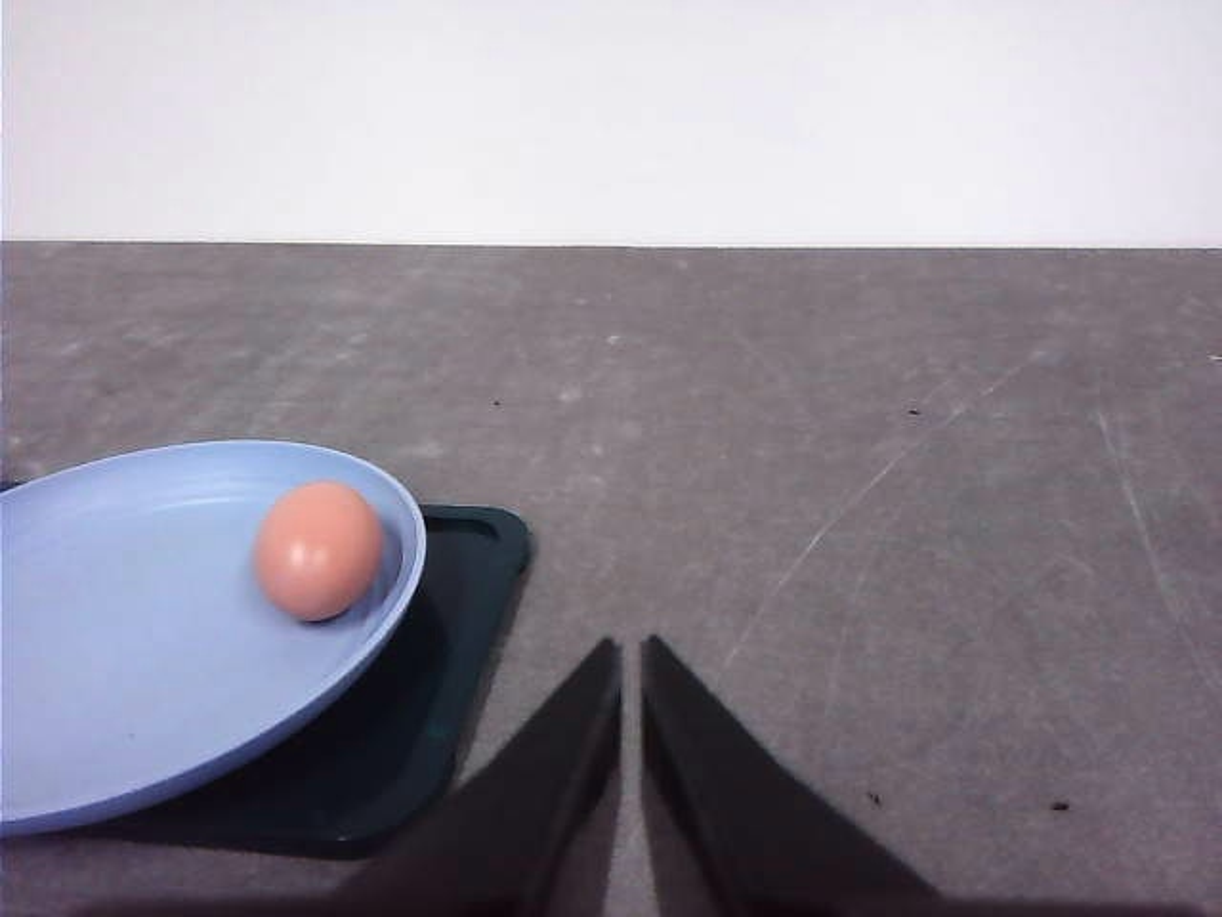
- To reach the light-blue plate at pixel (134, 631), which way would the flat black tray at pixel (411, 726) need to slide across the image, right or left?
- Left
- Which way in the image, up or down, should the robot move the pinkish-brown egg at pixel (317, 551) to put it at the flat black tray at pixel (411, 726)?
- Down
- i want the light-blue plate at pixel (134, 631) where the pinkish-brown egg at pixel (317, 551) is. how far left/right, up/down and forward/back in camera terms?
- Right 2.8 in, up 1.2 in, back 0.7 in
- Is the pinkish-brown egg at pixel (317, 551) less wide than 0.7 in?
- No
